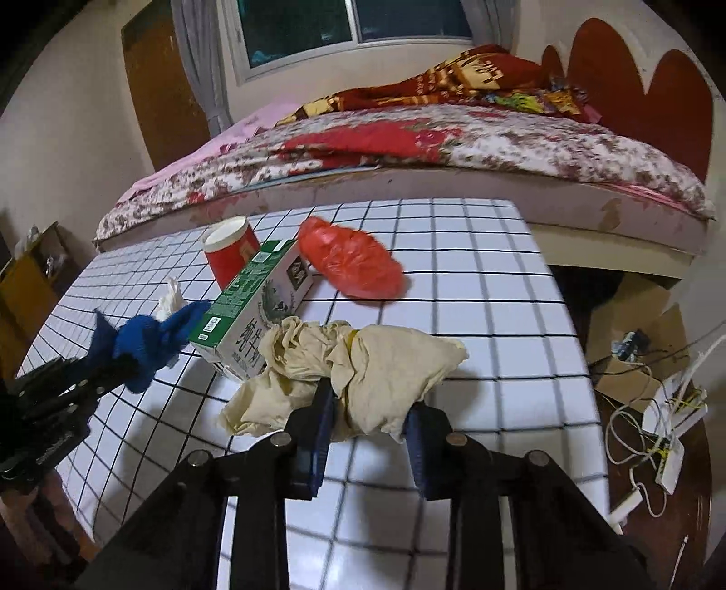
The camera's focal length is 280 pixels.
Relative to the camera, the point at (440, 324) sits at a depth of 217 millimetres.
Depth-wise, the point at (464, 91) exceeds the point at (446, 205) by 508 millimetres.
The point at (464, 184) is farther from the camera than the point at (517, 337) by 210 millimetres.
Between the point at (194, 262) and the point at (545, 403), the more distant from the lens is the point at (194, 262).
The point at (545, 403) and the point at (464, 184) sit about 372 millimetres from each other.
The 3D distance between the point at (446, 205) and the point at (194, 262) comes to 392 millimetres.
